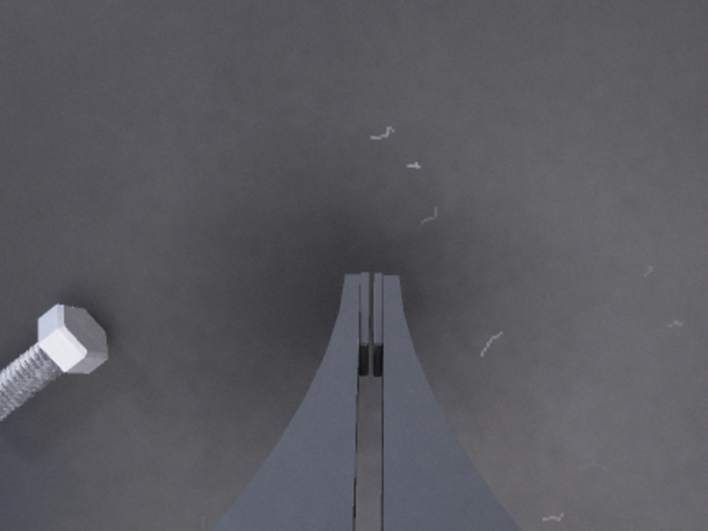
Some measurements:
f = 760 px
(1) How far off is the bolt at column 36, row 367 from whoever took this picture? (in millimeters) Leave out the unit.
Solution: 150
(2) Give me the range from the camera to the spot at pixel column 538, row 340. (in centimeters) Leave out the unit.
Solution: 15.9
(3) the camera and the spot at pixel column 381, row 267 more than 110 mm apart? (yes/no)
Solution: Yes
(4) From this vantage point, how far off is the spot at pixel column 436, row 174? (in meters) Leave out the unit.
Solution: 0.150
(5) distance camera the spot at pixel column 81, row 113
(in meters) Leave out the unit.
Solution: 0.148
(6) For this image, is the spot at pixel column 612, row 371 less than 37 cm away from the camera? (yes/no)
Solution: Yes
